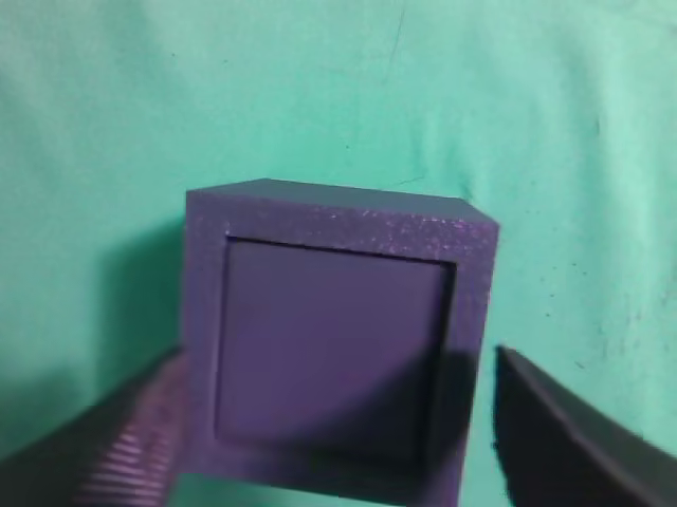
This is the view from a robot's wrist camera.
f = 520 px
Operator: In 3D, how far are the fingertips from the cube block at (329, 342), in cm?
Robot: 2.4 cm
